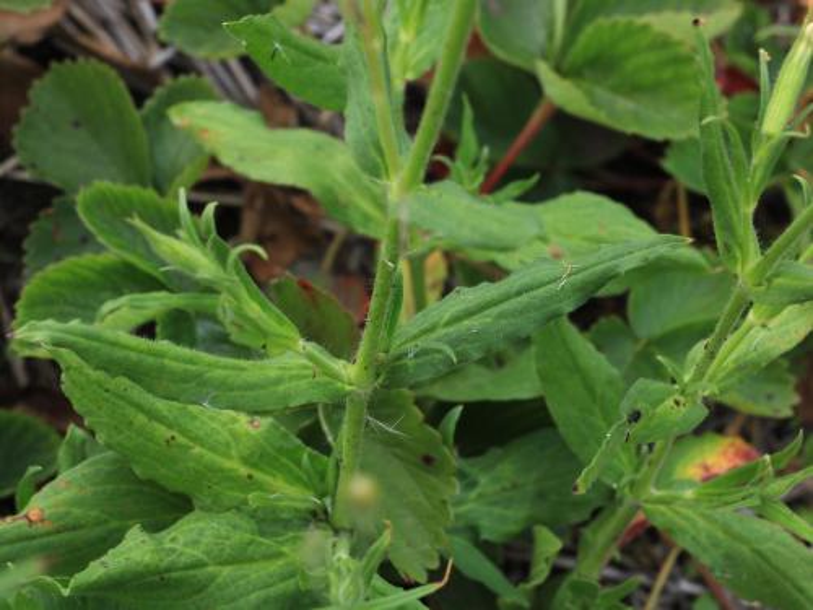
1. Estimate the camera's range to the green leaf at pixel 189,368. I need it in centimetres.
30.6 centimetres.
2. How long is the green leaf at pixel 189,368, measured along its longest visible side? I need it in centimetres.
Estimated 5.8 centimetres.
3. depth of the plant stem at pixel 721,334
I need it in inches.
12.8 inches or so.
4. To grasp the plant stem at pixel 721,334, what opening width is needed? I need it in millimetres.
Around 3 millimetres across.
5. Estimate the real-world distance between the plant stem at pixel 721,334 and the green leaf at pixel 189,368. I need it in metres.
I get 0.099 metres.
